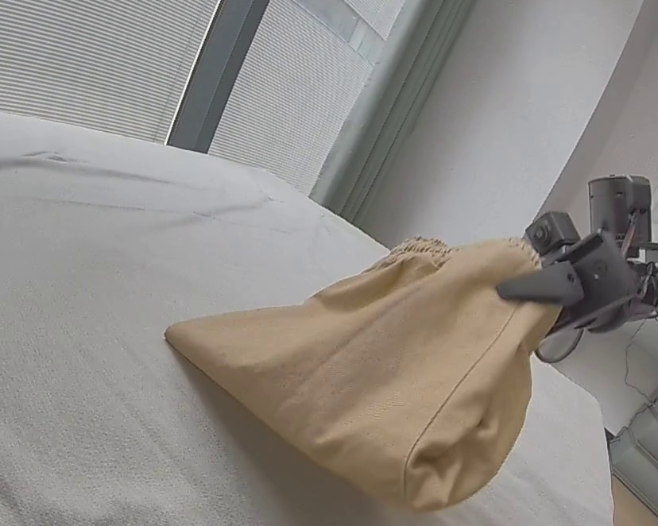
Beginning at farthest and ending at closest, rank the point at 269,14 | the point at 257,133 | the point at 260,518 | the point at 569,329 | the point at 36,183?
the point at 257,133 > the point at 269,14 > the point at 36,183 > the point at 569,329 > the point at 260,518

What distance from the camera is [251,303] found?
1.519 feet

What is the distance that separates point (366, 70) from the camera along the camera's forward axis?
1.845m

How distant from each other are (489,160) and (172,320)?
6.505 ft

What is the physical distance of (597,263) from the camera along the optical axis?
28.4cm

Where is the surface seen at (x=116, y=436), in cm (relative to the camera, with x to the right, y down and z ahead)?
(-12.5, 10.1, 20.7)

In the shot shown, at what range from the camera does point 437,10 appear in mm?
1843

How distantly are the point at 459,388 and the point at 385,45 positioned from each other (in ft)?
6.372

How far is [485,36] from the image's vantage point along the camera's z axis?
200.3 centimetres

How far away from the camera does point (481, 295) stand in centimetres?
26.3

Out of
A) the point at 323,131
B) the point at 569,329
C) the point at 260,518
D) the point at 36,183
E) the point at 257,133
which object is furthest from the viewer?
the point at 323,131

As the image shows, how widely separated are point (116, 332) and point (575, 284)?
1.132ft

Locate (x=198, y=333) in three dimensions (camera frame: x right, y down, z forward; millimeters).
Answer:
(-105, 55, 316)

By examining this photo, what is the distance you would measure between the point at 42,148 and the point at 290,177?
126.5cm

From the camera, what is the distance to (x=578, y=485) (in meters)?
0.484

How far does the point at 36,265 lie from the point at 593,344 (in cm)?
268.2

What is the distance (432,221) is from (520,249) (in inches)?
74.34

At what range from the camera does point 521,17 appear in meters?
1.924

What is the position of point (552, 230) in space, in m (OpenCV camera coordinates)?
(0.181, -0.031, 0.326)

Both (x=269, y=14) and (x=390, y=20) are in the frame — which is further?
(x=390, y=20)

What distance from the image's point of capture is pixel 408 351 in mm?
236

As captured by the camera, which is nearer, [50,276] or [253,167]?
[50,276]

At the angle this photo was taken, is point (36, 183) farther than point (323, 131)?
No
